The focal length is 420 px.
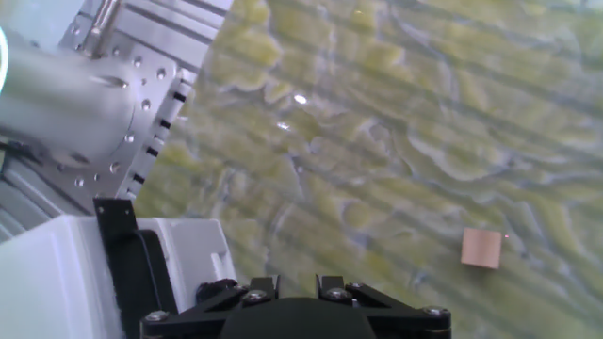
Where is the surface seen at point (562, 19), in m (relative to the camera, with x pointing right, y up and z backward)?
(0.235, 0.133, -0.389)

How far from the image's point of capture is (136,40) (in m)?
0.58

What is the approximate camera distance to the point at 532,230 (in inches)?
14.80

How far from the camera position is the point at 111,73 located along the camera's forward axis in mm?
545

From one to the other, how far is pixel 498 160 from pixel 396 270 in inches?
5.56

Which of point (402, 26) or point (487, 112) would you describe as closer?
point (487, 112)

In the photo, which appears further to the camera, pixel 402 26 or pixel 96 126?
pixel 96 126

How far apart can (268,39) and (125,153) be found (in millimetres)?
237

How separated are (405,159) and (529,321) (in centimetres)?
17.7

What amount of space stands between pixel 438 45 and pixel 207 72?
10.87 inches

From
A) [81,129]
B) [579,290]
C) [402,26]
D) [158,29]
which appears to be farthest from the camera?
[158,29]

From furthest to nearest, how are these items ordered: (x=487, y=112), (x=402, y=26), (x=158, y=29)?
(x=158, y=29) → (x=402, y=26) → (x=487, y=112)

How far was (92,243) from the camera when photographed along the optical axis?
12.77 inches

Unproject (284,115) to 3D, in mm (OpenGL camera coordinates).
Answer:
(-23, 57, -485)

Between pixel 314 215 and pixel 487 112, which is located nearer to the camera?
pixel 487 112

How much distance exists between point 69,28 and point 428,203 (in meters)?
0.57

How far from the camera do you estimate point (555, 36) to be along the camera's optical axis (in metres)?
0.39

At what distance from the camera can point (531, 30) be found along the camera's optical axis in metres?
0.40

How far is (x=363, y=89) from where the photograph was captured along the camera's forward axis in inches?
17.81

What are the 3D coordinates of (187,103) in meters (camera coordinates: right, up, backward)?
(-0.149, 0.079, -0.541)

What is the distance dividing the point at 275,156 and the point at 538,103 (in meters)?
0.27

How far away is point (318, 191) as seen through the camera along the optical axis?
457mm

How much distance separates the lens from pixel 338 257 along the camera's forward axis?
43.9cm
